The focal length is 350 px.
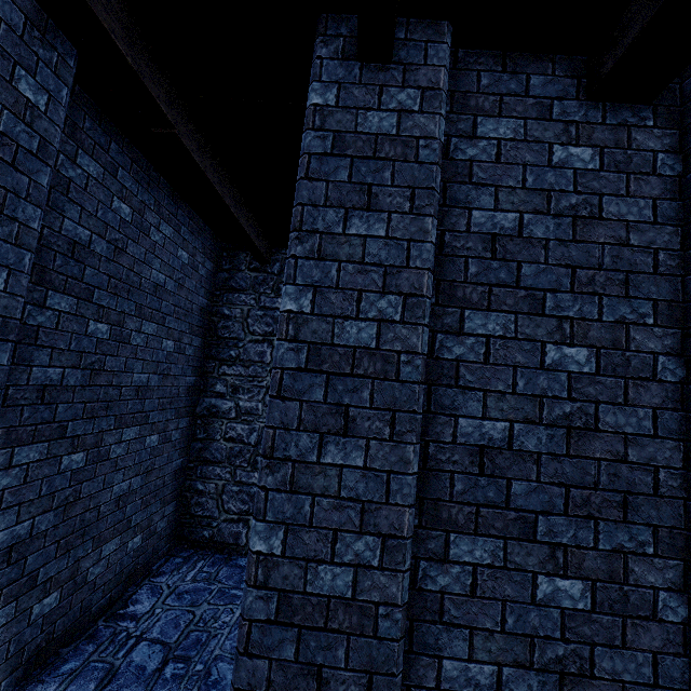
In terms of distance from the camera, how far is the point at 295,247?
7.63 feet

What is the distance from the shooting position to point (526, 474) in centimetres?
229

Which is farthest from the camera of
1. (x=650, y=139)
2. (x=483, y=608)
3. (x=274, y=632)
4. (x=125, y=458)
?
(x=125, y=458)

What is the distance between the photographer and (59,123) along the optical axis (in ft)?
9.77

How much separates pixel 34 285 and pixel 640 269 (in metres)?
5.03

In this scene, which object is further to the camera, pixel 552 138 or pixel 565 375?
pixel 552 138

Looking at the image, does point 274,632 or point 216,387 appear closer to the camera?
point 274,632

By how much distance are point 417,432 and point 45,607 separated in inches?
180

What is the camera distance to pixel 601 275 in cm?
244

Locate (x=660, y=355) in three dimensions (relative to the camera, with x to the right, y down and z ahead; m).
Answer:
(2.15, 0.07, 2.36)

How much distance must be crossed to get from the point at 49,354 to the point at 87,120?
246 centimetres

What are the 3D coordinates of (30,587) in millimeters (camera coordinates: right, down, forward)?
(-3183, 2451, 3494)

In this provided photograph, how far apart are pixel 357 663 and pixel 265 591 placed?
0.67 meters

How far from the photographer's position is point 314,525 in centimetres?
210

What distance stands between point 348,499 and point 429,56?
308 cm

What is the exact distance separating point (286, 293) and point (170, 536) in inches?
241

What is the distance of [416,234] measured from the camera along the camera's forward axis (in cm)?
231

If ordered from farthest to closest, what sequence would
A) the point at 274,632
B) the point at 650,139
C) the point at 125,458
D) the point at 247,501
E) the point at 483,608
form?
the point at 247,501 → the point at 125,458 → the point at 650,139 → the point at 483,608 → the point at 274,632

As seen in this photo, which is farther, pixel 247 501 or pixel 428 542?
pixel 247 501

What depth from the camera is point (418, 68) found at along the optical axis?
8.07 feet

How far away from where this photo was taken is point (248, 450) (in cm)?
666

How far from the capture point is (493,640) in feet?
7.14

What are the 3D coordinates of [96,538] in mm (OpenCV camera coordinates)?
(-3143, 2434, 4363)
